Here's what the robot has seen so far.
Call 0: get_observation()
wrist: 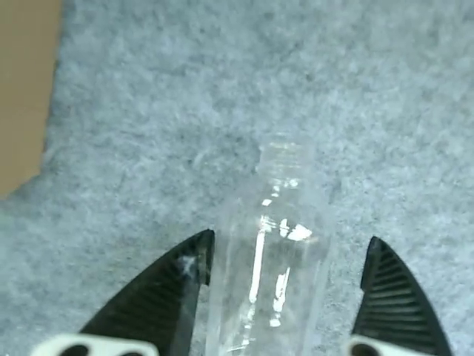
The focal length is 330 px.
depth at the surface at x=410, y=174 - 5.2 inches
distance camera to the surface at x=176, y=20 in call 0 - 4.4 inches
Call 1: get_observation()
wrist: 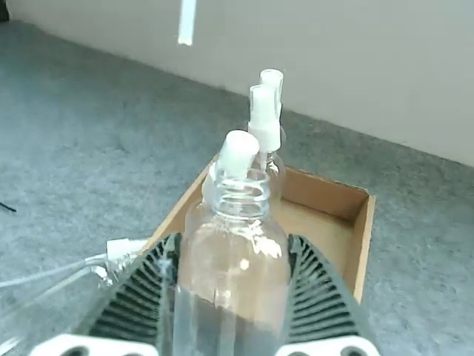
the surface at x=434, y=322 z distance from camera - 10.3 inches
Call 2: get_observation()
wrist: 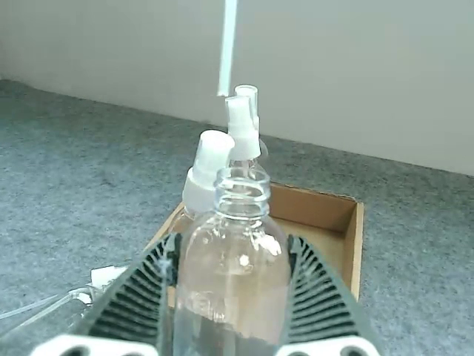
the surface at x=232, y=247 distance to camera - 4.3 inches
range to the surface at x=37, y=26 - 21.9 inches
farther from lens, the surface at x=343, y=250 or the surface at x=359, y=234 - the surface at x=343, y=250
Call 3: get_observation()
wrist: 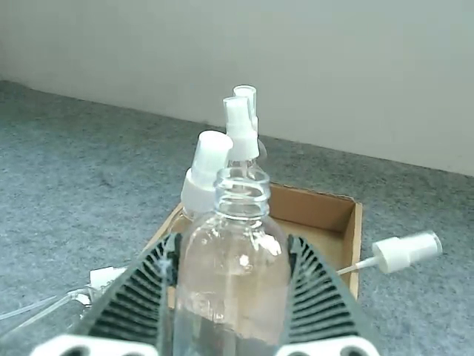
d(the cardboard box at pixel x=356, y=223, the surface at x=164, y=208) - 7.6 inches
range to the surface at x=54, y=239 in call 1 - 11.4 inches
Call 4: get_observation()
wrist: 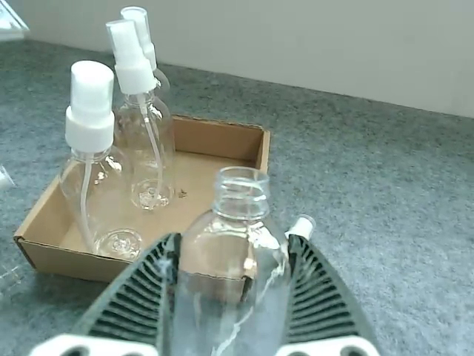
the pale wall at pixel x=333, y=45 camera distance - 16.4 inches
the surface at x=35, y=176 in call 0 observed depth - 5.2 inches
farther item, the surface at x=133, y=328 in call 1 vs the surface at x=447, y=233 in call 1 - the surface at x=447, y=233 in call 1
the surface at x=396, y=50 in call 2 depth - 15.1 inches
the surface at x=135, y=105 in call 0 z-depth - 4.8 inches
